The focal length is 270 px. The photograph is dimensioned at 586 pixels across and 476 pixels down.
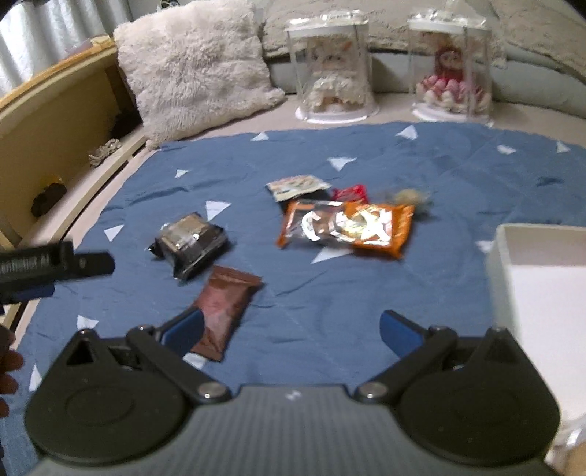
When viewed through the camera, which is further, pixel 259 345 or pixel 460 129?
pixel 460 129

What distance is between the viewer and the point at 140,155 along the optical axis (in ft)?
1.820

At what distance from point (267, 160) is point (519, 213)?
1.213 ft

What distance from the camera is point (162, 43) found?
1.399 feet

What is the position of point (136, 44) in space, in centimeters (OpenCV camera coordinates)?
(-36.7, -47.1, 41.3)

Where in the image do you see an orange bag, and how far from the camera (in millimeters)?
(347,227), 265 millimeters

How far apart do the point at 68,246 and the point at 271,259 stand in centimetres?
19.8

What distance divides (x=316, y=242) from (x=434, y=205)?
0.145 m

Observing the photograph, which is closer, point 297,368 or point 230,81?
point 297,368

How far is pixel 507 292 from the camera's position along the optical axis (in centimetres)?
15.6

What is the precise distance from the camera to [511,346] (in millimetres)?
64

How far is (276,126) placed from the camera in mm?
552

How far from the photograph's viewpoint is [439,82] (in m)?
0.431

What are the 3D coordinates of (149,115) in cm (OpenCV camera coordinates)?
(-33.7, -31.0, 51.3)

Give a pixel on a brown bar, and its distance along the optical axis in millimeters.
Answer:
(223, 308), 237 millimeters

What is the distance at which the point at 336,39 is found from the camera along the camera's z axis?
16.70 inches

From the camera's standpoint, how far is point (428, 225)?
0.872 ft

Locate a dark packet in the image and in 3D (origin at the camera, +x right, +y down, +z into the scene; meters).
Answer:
[192, 243], at (-0.108, -0.005, 0.274)

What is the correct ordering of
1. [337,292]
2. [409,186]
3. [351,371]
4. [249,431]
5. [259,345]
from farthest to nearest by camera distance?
[409,186] → [337,292] → [259,345] → [351,371] → [249,431]

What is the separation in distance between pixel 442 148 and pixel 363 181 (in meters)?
0.151

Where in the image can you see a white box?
[542, 292]
